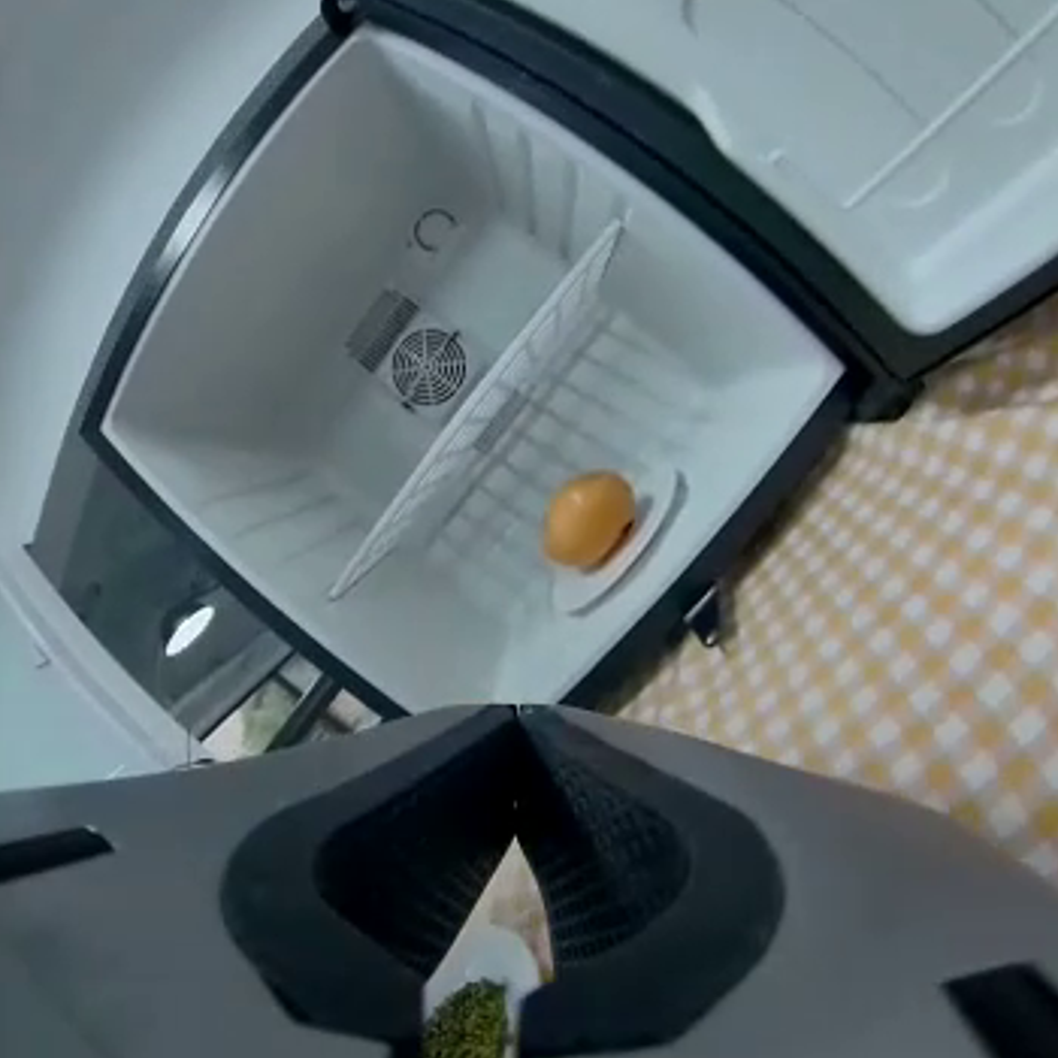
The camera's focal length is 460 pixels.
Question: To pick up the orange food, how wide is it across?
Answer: Probably around 2.8 inches.

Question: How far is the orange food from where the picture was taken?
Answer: Somewhere near 14.2 inches.

